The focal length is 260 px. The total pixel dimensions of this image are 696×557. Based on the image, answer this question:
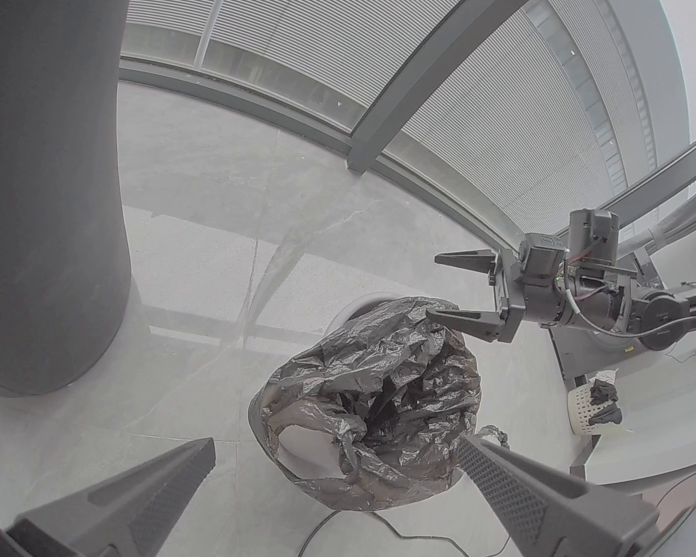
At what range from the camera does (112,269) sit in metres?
0.220

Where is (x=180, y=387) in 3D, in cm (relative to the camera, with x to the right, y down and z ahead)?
(-25.4, 15.8, 32.0)

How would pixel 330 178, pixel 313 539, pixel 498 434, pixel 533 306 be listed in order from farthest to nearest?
pixel 330 178 > pixel 498 434 > pixel 313 539 > pixel 533 306

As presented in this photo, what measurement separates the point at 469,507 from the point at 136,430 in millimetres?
780

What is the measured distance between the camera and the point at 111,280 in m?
0.224

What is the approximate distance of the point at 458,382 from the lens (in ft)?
0.981

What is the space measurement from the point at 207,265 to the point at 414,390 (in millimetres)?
412

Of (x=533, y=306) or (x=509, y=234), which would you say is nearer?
(x=533, y=306)

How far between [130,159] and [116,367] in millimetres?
459

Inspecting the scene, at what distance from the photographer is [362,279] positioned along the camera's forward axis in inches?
25.96

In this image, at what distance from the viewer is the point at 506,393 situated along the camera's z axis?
0.821 meters

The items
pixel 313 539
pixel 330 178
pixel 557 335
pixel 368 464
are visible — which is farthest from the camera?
pixel 557 335

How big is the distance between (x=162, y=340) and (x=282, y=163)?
58.2 cm

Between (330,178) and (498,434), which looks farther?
(330,178)

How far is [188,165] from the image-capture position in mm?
527

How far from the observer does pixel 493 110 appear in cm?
84.0

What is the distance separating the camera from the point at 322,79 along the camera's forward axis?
2.543ft

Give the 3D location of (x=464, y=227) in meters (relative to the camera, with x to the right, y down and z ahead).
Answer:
(0.619, -0.285, 1.324)

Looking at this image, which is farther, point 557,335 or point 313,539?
point 557,335

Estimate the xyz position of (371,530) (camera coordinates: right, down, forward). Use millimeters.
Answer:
(52, 466, 343)

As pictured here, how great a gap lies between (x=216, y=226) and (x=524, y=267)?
0.526 meters

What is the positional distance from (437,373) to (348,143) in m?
0.881

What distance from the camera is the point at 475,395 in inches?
11.48
